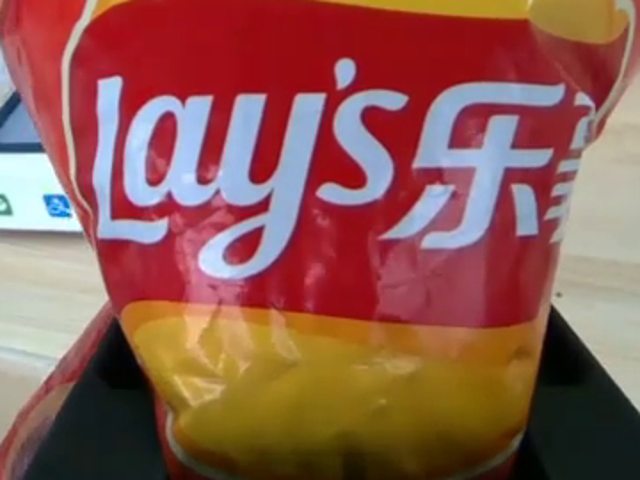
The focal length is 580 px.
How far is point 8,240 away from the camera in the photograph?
0.40 m

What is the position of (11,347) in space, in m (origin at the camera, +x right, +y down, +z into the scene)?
(-0.175, 0.061, 0.324)

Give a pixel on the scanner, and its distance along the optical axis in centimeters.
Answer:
(18, 182), 36.8 centimeters

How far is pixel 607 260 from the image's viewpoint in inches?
13.12

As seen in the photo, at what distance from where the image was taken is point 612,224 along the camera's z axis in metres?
0.36

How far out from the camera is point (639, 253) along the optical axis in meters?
0.34

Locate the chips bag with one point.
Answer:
(326, 182)

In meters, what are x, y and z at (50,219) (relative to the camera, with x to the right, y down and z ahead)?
(-0.176, -0.013, 0.375)

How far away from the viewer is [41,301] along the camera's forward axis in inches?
13.78

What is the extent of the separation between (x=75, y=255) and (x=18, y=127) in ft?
0.31

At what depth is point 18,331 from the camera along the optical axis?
33.3 centimetres

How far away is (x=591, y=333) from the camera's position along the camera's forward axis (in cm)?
29.7

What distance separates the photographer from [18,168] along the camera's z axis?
0.36 metres
